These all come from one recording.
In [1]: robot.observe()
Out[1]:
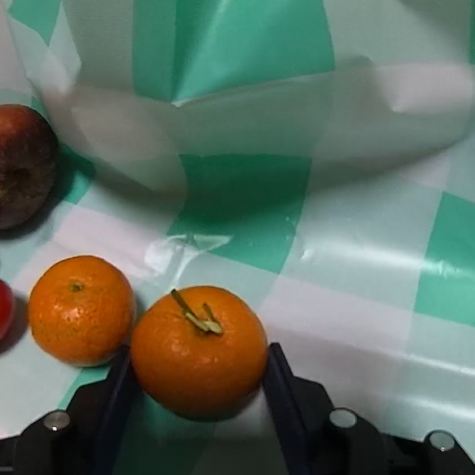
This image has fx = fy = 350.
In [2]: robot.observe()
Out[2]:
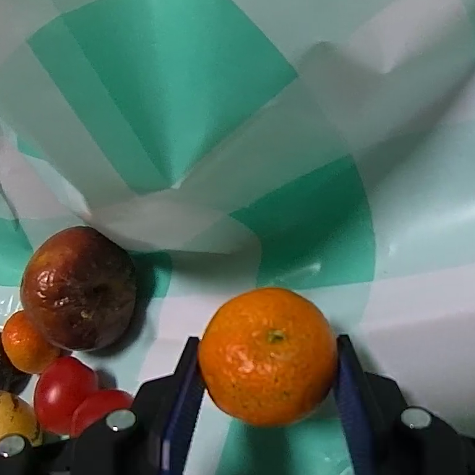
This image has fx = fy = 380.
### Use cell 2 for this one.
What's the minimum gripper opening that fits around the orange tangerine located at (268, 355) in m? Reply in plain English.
To grasp the orange tangerine located at (268, 355), the gripper must open about 0.039 m.

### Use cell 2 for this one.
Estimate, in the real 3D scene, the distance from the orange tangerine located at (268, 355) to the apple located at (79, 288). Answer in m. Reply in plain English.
The orange tangerine located at (268, 355) and the apple located at (79, 288) sit about 0.114 m from each other.

